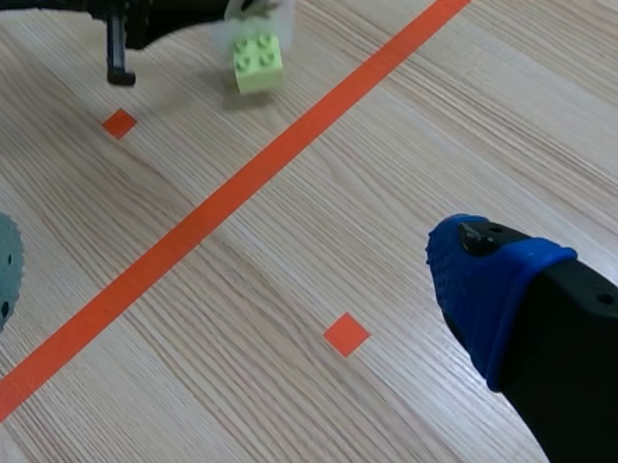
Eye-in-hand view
The estimated depth of pixel (24, 407) from the camera is thirty centimetres.
For pixel (515, 432) versus pixel (530, 130), closer to the camera is pixel (515, 432).
The 3D distance between pixel (530, 130) and pixel (515, 432) comes to twenty centimetres.
In this image, the depth of pixel (282, 97) is roughly thirty-nine centimetres.
The estimated depth of pixel (285, 195) from the camera is thirty-six centimetres.
The picture puts pixel (321, 330) at a depth of thirty-two centimetres.
In camera coordinates, pixel (140, 127) has a depth of thirty-eight centimetres.
Measured point to point, pixel (24, 407) and pixel (285, 195) are twenty centimetres apart.
